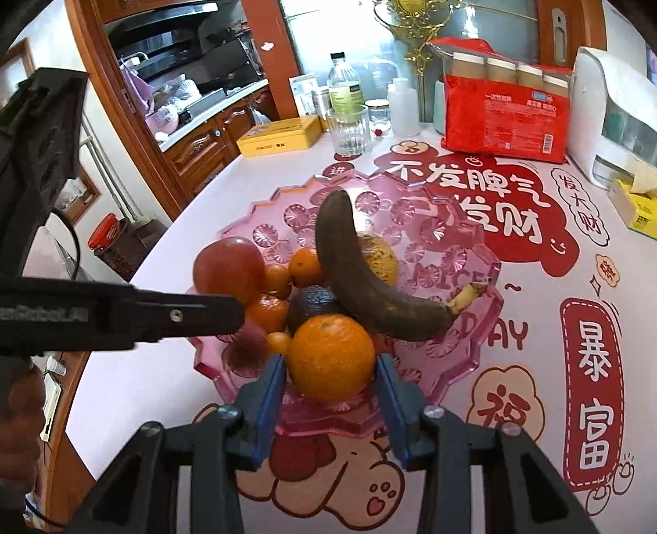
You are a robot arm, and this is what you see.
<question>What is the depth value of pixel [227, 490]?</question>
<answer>roughly 4.2 cm</answer>
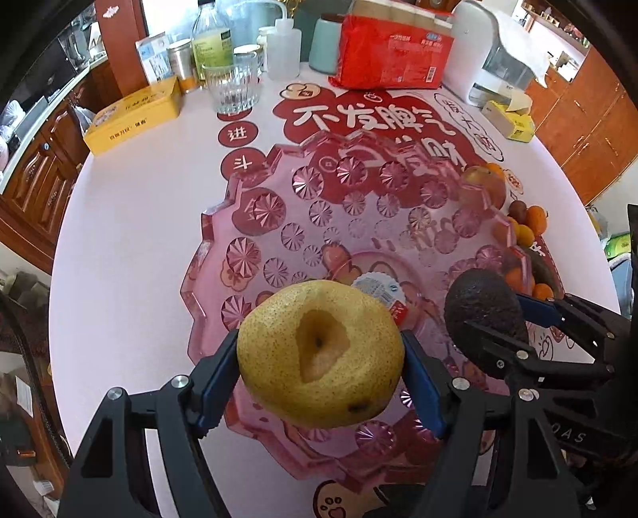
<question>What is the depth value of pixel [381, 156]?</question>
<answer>roughly 20.4 cm</answer>
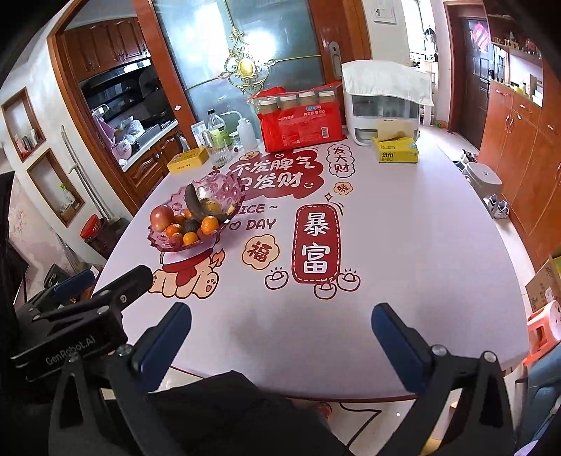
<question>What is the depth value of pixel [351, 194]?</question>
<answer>roughly 50.4 cm</answer>
